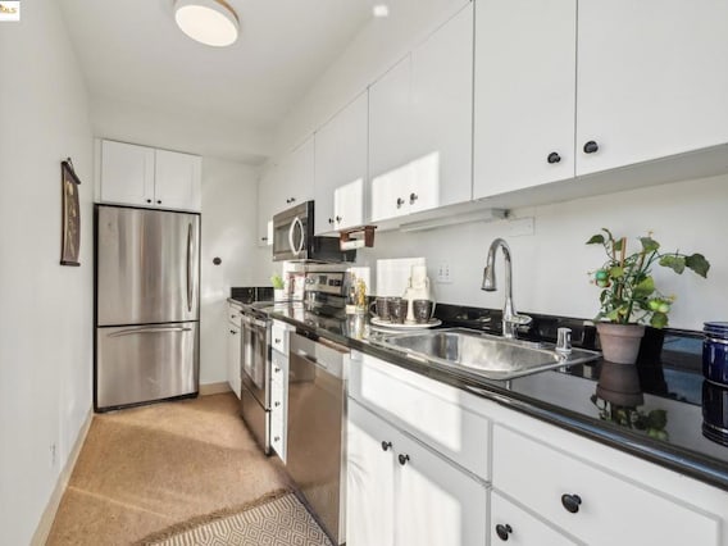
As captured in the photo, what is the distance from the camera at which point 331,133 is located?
2.41m

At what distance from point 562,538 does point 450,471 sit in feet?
1.01

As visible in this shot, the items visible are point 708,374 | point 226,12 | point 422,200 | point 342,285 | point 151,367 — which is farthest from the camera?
point 151,367

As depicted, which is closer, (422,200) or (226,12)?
(422,200)

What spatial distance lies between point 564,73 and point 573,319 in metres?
0.82

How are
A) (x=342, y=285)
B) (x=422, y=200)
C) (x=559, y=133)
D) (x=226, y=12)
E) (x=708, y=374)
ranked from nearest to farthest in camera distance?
(x=708, y=374)
(x=559, y=133)
(x=422, y=200)
(x=226, y=12)
(x=342, y=285)

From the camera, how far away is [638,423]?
665 millimetres

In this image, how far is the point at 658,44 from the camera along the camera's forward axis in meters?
0.88

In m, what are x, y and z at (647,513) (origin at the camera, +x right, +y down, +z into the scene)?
(0.47, 0.40, 0.61)

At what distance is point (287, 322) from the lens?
205 cm

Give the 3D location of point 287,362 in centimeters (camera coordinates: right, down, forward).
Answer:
(-42, 49, 206)

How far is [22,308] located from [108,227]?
2.10 meters

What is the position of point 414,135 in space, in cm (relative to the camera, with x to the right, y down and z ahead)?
(22, -61, 164)

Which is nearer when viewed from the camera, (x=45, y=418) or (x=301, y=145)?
(x=45, y=418)

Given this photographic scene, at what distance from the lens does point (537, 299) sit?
1.50m

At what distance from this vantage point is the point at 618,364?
111cm

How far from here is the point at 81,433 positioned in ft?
8.40

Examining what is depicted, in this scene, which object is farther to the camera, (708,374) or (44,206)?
(44,206)

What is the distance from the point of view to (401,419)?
1.20 metres

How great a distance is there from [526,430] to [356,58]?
215 centimetres

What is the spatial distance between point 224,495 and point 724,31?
8.39 feet

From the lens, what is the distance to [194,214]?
3.59 meters

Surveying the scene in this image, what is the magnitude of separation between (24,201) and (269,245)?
247cm
